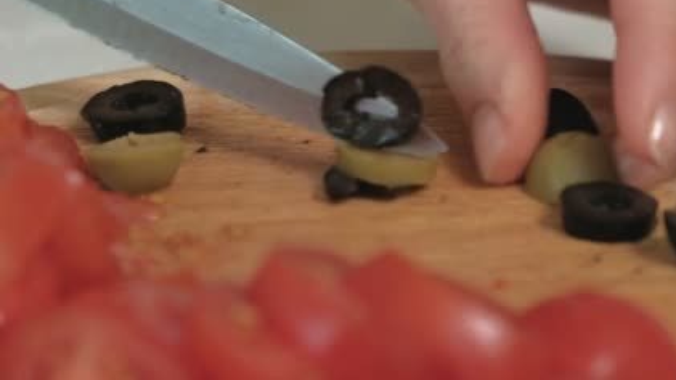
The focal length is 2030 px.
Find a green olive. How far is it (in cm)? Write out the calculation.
Position in the image: (384, 165)
Edges: (336, 157), (434, 173)
Size in the image = √((434 − 336)² + (173 − 157)²) = 99 px
Actual size ≈ 1.6 cm
Distance from the camera = focal length × actual size / size in the image = 2030 × 1.6 / 99 = 32.8 cm
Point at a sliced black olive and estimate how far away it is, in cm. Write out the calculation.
Position in the image: (135, 109)
Edges: (82, 114), (185, 106)
Size in the image = √((185 − 82)² + (114 − 106)²) = 103 px
Actual size ≈ 1.7 cm
Distance from the camera = focal length × actual size / size in the image = 2030 × 1.7 / 103 = 33.5 cm
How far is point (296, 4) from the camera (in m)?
0.459
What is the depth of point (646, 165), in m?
0.321
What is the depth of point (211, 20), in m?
0.338
